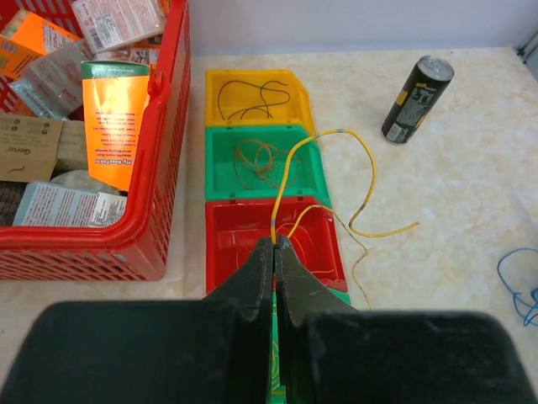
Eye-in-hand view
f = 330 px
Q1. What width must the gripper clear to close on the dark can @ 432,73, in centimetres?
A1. 5.3 cm

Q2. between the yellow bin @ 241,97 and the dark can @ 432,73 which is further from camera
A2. the yellow bin

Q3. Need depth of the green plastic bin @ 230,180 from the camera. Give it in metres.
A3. 0.523 m

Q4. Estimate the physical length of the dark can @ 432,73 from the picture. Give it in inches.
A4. 5.8 in

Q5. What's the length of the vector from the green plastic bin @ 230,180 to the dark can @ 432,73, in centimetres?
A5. 33.8 cm

